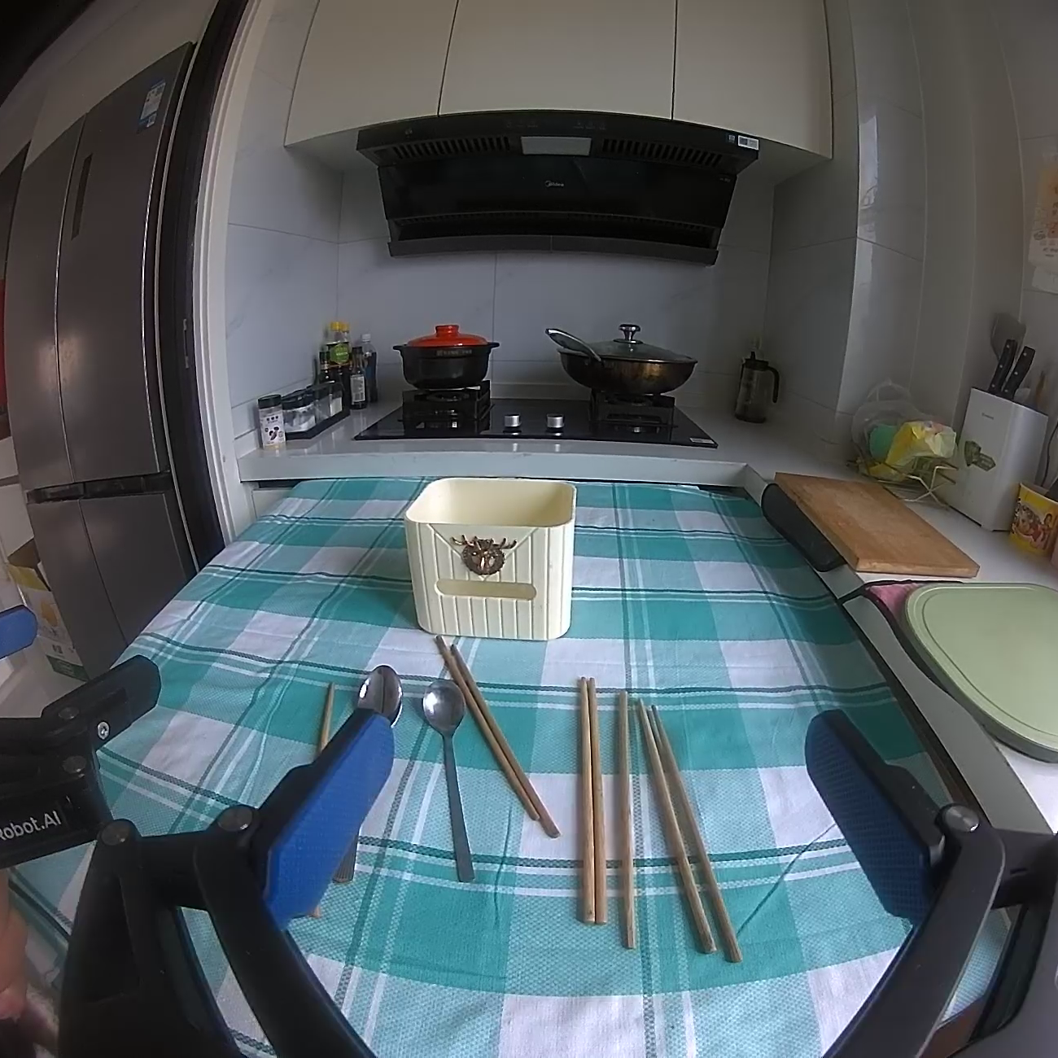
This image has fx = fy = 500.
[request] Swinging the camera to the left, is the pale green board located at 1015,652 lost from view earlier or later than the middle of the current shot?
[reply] earlier
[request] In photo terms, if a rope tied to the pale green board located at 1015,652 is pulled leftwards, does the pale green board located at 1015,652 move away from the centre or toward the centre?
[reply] toward the centre
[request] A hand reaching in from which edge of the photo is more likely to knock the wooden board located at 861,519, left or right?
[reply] right
